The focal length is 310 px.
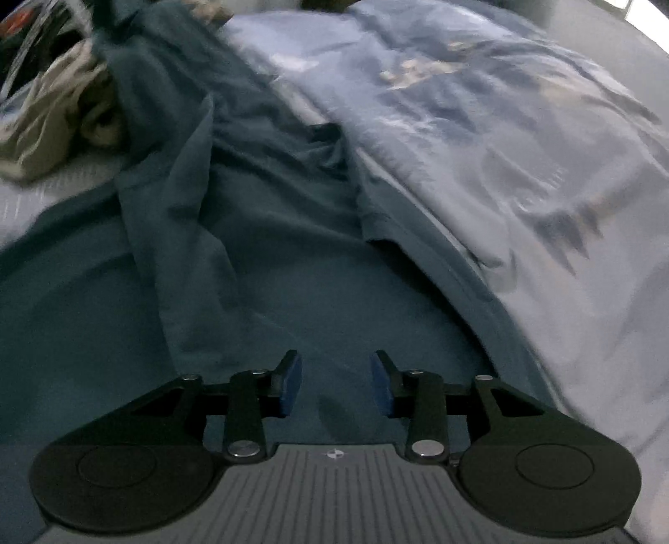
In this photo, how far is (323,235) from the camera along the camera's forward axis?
0.236 m

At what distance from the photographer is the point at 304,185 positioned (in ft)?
0.849

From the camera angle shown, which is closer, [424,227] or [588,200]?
[424,227]

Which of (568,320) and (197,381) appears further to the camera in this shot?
(568,320)

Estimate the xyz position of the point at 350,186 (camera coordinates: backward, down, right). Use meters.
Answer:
(-0.280, -0.089, 0.014)

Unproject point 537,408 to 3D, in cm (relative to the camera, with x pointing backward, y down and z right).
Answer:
(-6.5, 3.3, 5.3)

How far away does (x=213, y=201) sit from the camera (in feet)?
0.700

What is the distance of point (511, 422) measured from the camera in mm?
60

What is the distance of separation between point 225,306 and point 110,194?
6.11 inches

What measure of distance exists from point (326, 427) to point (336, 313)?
0.251 ft

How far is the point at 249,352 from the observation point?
186mm

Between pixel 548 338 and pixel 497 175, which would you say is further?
pixel 497 175

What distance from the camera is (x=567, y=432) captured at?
2.02 inches

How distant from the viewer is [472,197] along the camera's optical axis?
0.321 meters

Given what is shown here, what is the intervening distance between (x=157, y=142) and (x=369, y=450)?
290mm

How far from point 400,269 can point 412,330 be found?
2.01 inches

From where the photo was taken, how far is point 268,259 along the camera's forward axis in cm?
21.8
